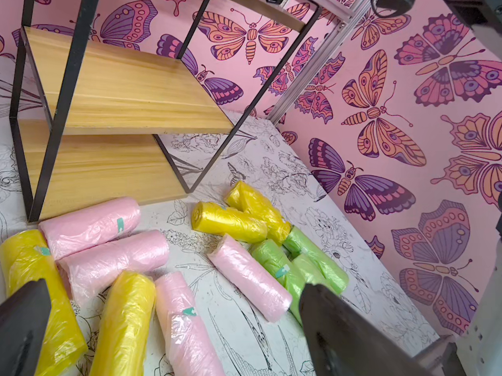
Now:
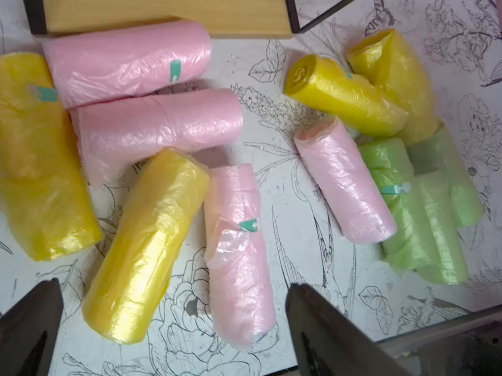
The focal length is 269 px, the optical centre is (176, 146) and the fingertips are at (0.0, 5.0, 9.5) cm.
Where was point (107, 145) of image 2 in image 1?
[86, 273]
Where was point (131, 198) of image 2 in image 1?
[104, 313]
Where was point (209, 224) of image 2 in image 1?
[163, 323]
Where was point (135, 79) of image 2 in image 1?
[97, 233]
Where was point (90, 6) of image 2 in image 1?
[62, 200]
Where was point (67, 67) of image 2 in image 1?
[56, 233]
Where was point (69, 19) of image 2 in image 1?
[51, 210]
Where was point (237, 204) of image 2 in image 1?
[177, 298]
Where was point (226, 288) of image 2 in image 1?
[187, 367]
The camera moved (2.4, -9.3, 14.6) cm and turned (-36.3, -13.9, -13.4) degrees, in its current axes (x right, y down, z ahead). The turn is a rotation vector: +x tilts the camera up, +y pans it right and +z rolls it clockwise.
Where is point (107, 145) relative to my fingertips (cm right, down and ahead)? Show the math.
Match in image 1: (86, 273)
Lens distortion: small, but non-square pixels can throw off triangulation
Depth by eye: about 19.6 cm
Right of the camera = (x - centre x) * depth / focal length = (107 - 176) * 19.6 / 269 = -5.0 cm
Down from the camera = (y - centre y) * depth / focal length = (145 - 146) * 19.6 / 269 = -0.1 cm
From the fingertips = (right, down, depth) - fingertips = (-5.0, -0.1, 19.6) - (0.0, 5.0, 9.5) = (-5.0, -5.1, 10.1) cm
Between the fingers? no
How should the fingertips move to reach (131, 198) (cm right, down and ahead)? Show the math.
Match in image 1: (104, 313)
Lens distortion: small, but non-square pixels can throw off triangulation
Depth by eye: about 22.0 cm
Right of the camera: about -3.7 cm
Down from the camera: about 4.0 cm
From the fingertips = (right, down, depth) - fingertips = (-3.7, 4.0, 22.0) - (0.0, 5.0, 9.5) = (-3.7, -1.0, 12.5) cm
Between the fingers? no
